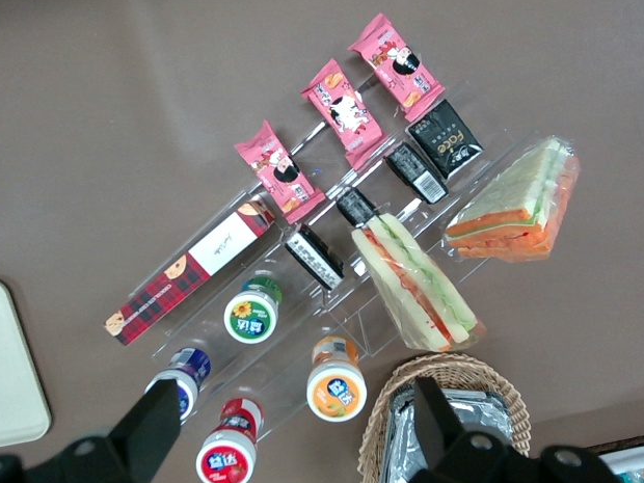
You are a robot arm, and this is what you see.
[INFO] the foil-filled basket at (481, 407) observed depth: 52.7 centimetres.
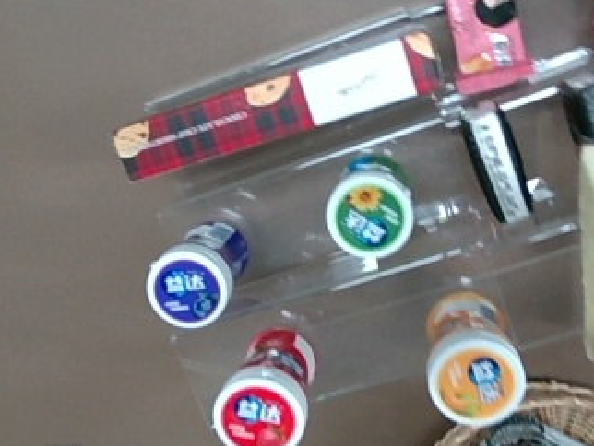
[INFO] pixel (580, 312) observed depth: 61.7 centimetres.
